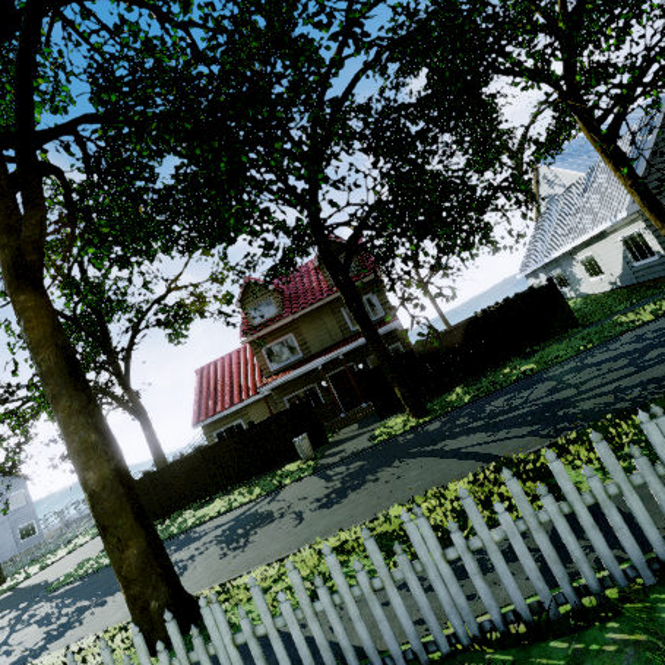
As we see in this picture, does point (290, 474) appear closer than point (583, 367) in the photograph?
No

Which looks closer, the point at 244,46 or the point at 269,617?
the point at 269,617

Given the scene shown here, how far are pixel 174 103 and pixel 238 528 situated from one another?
10752 mm

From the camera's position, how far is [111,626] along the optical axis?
9684 mm

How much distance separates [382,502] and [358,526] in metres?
1.07

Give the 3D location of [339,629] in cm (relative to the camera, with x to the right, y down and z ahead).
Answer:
(4, 246, 415)

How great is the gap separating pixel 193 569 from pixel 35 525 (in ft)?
141

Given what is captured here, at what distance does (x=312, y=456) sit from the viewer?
713 inches

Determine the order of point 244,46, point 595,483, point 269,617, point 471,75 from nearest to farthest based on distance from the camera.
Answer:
point 595,483 < point 269,617 < point 244,46 < point 471,75

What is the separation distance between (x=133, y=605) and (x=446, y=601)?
212 inches

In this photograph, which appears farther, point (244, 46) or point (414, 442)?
point (414, 442)

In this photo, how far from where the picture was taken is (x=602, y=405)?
8928mm

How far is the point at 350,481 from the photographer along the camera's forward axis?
1225 cm

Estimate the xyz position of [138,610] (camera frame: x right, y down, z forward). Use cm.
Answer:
(-294, 413, 718)

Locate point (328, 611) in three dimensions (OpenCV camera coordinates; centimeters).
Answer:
(-6, 234, 417)

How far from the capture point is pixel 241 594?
25.6 ft

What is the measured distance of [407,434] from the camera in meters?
15.0

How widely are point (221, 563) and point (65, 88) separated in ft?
44.5

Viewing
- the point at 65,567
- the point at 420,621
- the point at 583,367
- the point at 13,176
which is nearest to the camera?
the point at 420,621

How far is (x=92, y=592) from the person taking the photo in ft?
44.7

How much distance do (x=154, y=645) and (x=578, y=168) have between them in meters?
29.6

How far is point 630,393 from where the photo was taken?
886 cm

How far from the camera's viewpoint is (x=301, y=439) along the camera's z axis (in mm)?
18081
